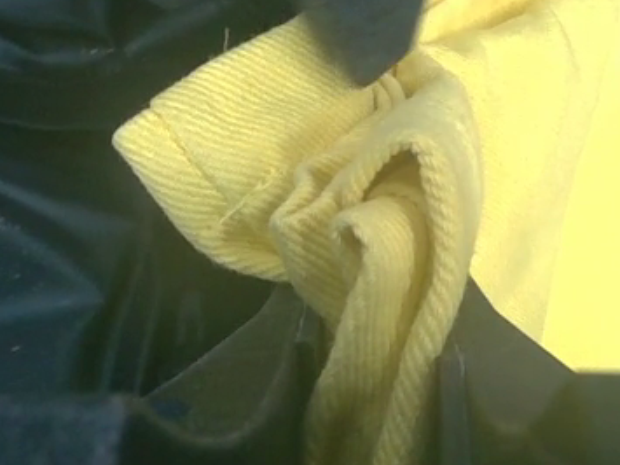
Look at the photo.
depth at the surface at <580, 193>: 21.5 centimeters
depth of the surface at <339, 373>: 8.7 centimeters
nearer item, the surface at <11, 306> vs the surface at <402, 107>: The surface at <402, 107>
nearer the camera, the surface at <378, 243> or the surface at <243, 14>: The surface at <378, 243>
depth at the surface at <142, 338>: 23.2 centimeters
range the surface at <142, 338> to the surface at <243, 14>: 10.8 centimeters
